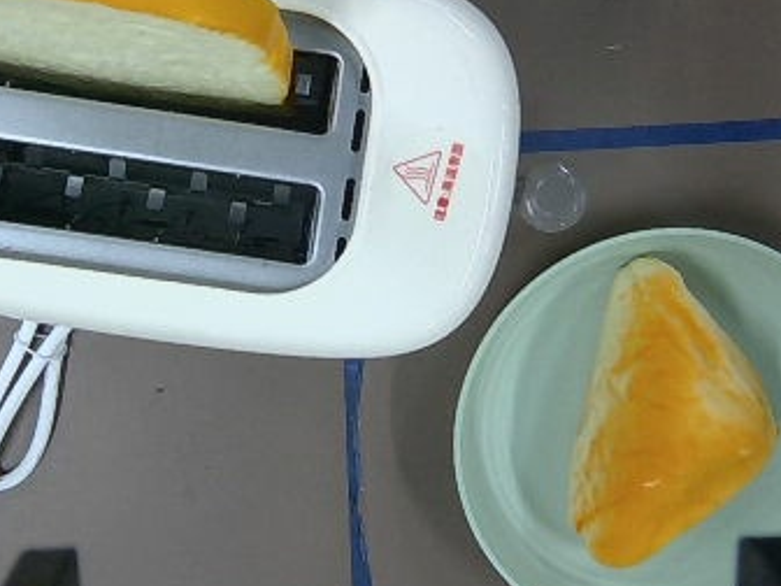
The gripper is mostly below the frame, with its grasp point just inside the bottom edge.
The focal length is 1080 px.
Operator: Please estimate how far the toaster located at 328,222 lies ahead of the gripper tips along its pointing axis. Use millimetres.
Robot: Approximately 185 mm.
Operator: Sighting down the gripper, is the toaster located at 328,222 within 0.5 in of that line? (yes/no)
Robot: no
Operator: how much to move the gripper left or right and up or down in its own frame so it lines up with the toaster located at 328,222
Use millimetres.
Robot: Left by 10 mm / up by 22 mm.
